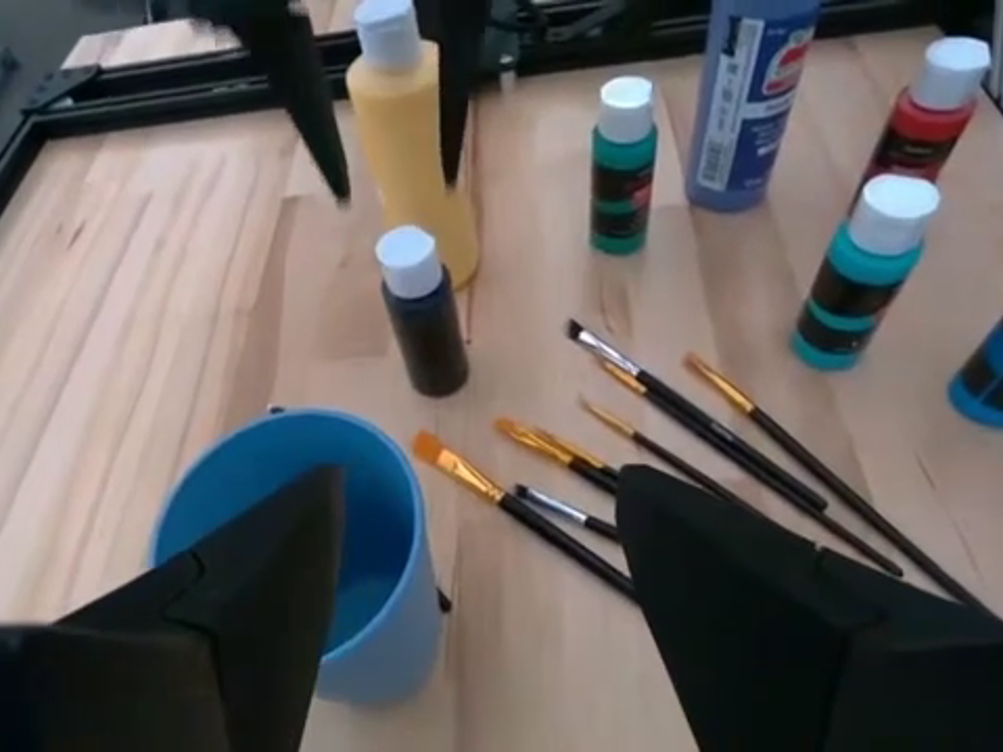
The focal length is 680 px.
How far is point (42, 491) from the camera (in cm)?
37.9
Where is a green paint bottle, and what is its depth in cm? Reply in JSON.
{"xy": [623, 128], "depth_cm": 34.2}
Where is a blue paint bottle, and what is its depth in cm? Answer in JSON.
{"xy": [874, 251], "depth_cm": 28.0}
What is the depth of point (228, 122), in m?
0.567
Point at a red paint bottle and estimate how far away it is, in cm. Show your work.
Position in the image: (935, 103)
Endpoints: (893, 109), (953, 143)
Apparent size = √((953 − 893)² + (143 − 109)²) = 69 px
Real size ≈ 3.3 cm
Distance from the camera = focal length × real size ÷ apparent size = 680 × 3.3 ÷ 69 = 32.5 cm
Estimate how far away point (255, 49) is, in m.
0.222
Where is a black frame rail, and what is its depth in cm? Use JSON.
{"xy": [90, 101], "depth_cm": 60.8}
